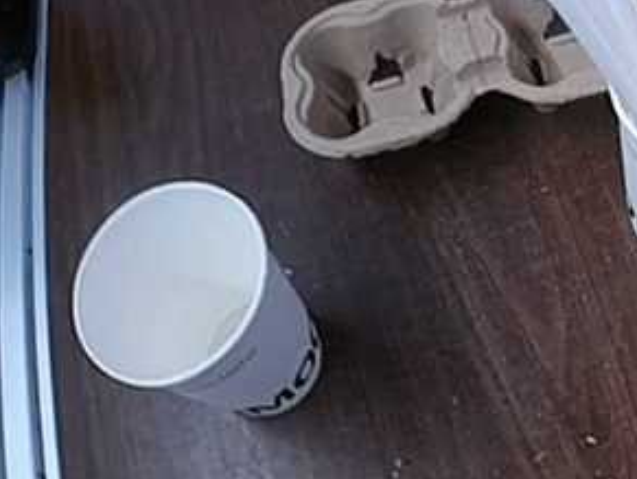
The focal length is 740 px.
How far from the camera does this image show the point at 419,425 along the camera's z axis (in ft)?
1.127

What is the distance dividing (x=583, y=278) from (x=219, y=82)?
10.48 inches

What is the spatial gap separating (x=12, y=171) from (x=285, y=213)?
0.226 metres

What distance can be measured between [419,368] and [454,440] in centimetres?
4.0

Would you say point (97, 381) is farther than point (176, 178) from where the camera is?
No

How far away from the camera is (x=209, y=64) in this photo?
49.3 cm

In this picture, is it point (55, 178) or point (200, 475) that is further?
point (55, 178)

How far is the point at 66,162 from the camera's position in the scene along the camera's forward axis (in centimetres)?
49.4

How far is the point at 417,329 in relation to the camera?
365 millimetres

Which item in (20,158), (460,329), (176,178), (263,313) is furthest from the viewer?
(20,158)

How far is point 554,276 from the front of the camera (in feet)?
1.163

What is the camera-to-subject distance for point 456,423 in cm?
33.8

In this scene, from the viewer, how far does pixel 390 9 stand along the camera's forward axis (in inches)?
16.11

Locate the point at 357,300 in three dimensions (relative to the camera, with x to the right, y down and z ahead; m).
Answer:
(0.020, 0.032, 0.382)

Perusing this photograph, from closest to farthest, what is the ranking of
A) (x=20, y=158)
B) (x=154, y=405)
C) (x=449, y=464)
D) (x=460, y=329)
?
(x=449, y=464), (x=460, y=329), (x=154, y=405), (x=20, y=158)

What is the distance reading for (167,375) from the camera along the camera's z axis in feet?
0.987

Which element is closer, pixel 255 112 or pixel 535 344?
pixel 535 344

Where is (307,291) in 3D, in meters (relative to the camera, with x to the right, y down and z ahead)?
(-0.006, 0.028, 0.394)

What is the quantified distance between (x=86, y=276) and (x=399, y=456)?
16.5 centimetres

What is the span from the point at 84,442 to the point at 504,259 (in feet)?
0.819

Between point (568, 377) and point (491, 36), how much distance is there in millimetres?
179

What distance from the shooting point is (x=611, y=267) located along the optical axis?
34.7 centimetres

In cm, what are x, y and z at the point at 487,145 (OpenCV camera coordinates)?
(9.2, -5.1, 39.9)
